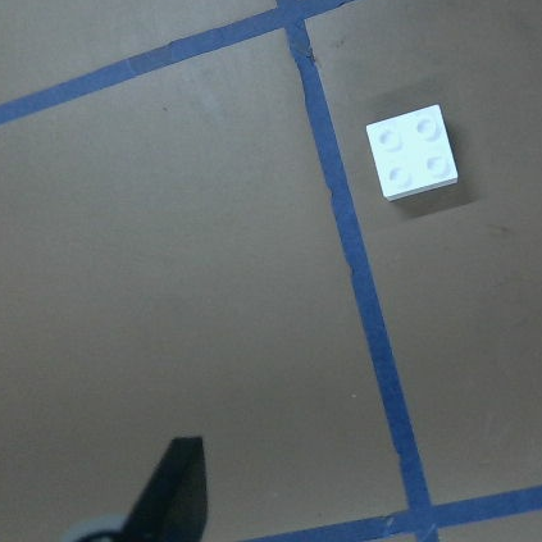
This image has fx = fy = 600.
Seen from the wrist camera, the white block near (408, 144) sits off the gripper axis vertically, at 85 mm up.
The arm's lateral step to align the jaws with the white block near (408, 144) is 17 mm right.
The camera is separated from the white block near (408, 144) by 246 mm.
